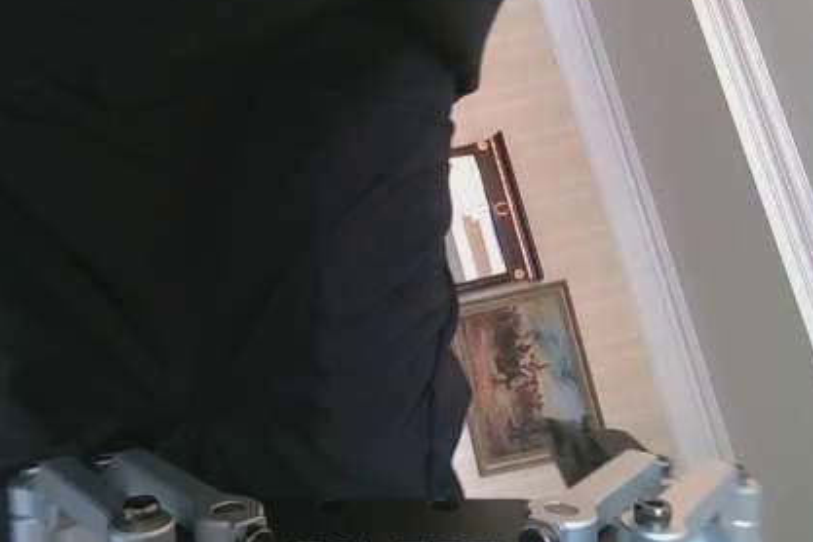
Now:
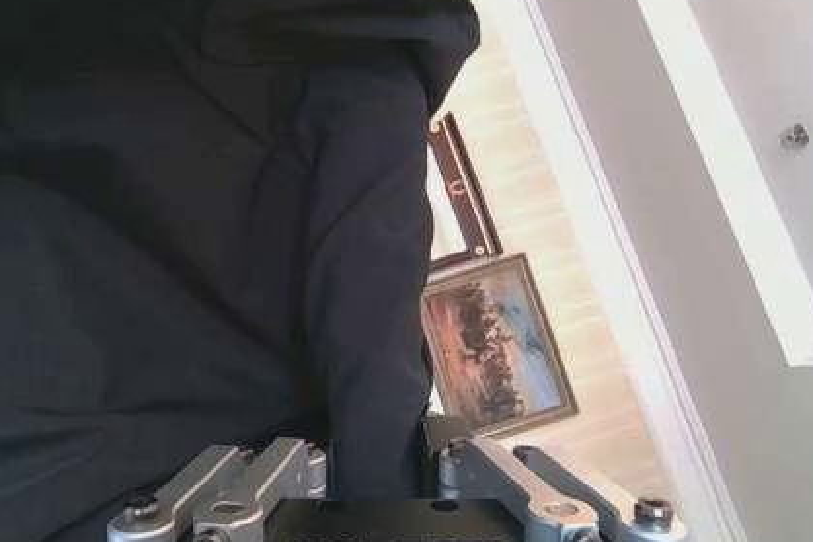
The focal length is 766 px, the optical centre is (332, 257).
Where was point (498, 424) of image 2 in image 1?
[525, 453]
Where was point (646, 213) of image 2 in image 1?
[695, 249]
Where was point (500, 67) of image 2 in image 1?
[553, 90]
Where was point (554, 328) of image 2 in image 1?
[591, 360]
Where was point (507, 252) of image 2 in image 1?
[548, 278]
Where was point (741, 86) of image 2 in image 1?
[806, 124]
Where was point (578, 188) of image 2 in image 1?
[626, 218]
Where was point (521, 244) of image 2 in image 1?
[563, 271]
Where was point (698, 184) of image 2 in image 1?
[753, 223]
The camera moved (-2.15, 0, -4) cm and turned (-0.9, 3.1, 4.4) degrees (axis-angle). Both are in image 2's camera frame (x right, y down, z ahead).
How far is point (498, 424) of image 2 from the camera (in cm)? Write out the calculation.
Same point in image 1: (525, 453)
Lens distortion: small
With the camera's turn undone = (525, 453) rotated by (0.9, -3.1, -4.4) degrees = (495, 424)
Parallax in x = 495 - 498 = -3 px, too small to triangulate
Estimated depth ≈ 360.9 cm
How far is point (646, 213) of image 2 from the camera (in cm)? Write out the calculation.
Same point in image 1: (695, 249)
Lens distortion: small
With the camera's turn undone = (695, 249) rotated by (0.9, -3.1, -4.4) degrees = (644, 212)
Parallax in x = 644 - 646 = -2 px, too small to triangulate
Estimated depth ≈ 348.5 cm
